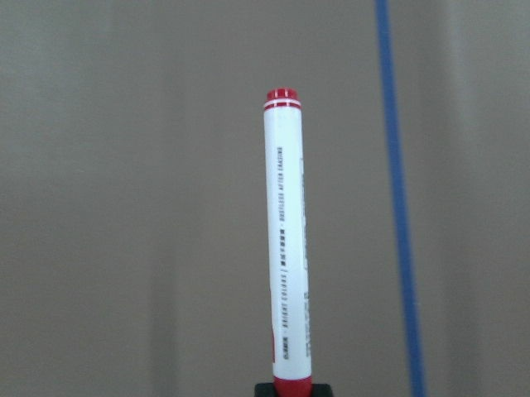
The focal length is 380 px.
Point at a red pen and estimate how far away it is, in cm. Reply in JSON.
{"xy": [287, 240], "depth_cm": 13.8}
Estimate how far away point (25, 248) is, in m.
0.313
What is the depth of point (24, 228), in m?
0.316
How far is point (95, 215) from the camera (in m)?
0.312
